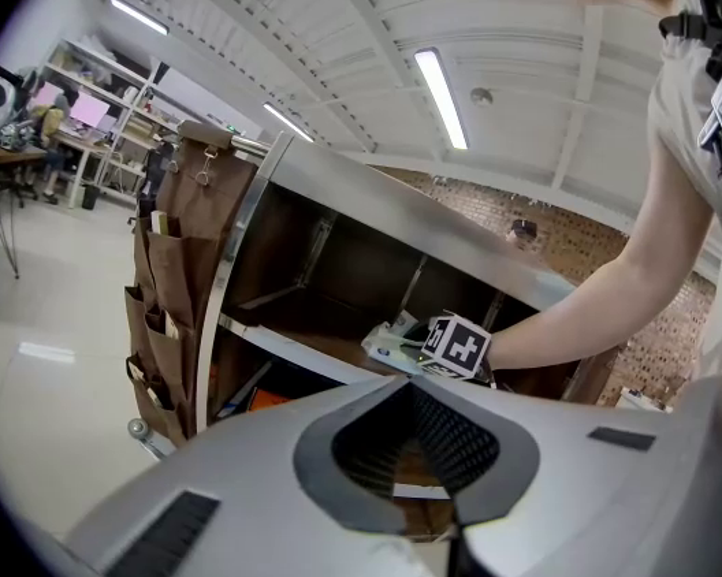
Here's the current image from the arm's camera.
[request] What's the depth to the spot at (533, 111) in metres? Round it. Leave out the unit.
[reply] 1.0
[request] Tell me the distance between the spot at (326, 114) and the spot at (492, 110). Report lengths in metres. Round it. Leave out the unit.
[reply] 2.6
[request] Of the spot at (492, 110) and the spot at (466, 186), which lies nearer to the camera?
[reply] spot at (492, 110)
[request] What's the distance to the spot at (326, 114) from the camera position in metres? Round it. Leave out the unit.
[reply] 2.8
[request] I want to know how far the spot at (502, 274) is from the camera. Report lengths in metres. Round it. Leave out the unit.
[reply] 0.3
